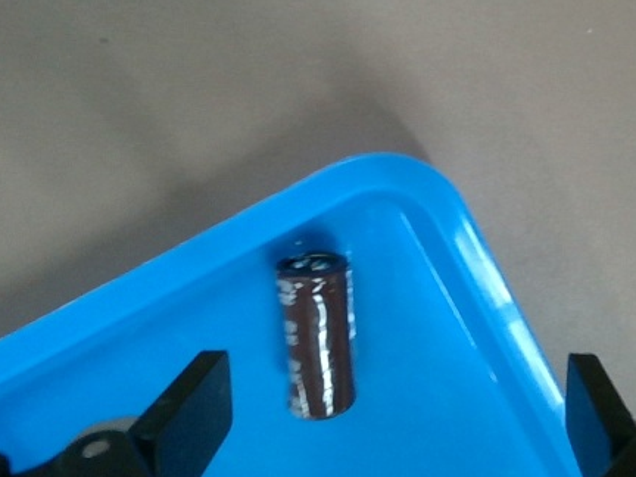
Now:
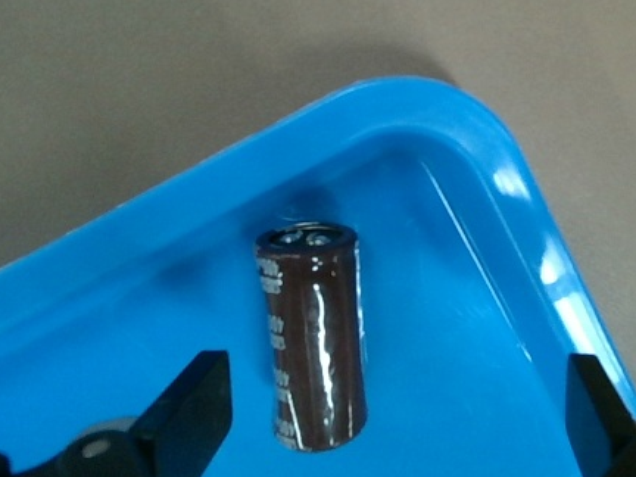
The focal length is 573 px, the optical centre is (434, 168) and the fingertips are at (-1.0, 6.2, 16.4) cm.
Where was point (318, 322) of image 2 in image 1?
[319, 326]
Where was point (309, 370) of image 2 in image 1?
[313, 360]
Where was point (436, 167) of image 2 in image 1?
[409, 215]
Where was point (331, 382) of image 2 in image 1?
[331, 368]
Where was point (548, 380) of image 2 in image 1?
[495, 372]
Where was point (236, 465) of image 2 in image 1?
[257, 432]
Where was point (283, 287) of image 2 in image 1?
[295, 300]
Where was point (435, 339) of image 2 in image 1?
[409, 339]
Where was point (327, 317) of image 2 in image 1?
[328, 321]
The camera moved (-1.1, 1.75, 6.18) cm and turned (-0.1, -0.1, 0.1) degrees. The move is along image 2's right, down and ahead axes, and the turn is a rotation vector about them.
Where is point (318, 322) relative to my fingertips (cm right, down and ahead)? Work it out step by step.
Match in image 1: (319, 326)
Lens distortion: small
With the camera's turn undone = (319, 326) rotated by (0.1, 0.1, -0.1) degrees = (320, 325)
Parallax in y = 325 - 322 = 3 px, too small to triangulate
Depth: about 15.6 cm
Right of the camera = (x - centre x) * depth / focal length = (318 - 434) * 15.6 / 573 = -3.2 cm
Down from the camera = (y - centre y) * depth / focal length = (322 - 168) * 15.6 / 573 = 4.2 cm
From the fingertips = (right, down, depth) - fingertips = (-3.2, 4.2, 15.6) - (-1.0, 6.2, 16.4) = (-2.2, -2.0, -0.8) cm
Would the fingertips close on that exact spot? no
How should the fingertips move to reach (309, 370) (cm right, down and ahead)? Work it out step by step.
Match in image 1: (313, 360)
Lens distortion: small
With the camera's turn undone = (313, 360) rotated by (0.1, 0.1, -0.1) degrees = (314, 359)
Parallax in y = 359 - 370 = -11 px
Pixels from centre = 359 - 168 = 191 px
Depth = (focal length * move down - pixels from centre * move ahead) / parallax = (573 * 1.75 - 191 * 6.18) / (-11) = (1002.75 - 1180.38) / (-11) = -177.63 / (-11) = 16.1 cm
Right of the camera = (x - centre x) * depth / focal length = (309 - 434) * 16.1 / 573 = -3.5 cm
Down from the camera = (y - centre y) * depth / focal length = (370 - 168) * 16.1 / 573 = 5.7 cm
From the fingertips = (right, down, depth) - fingertips = (-3.5, 5.7, 16.1) - (-1.0, 6.2, 16.4) = (-2.5, -0.5, -0.3) cm
Would the fingertips close on that exact spot? maybe
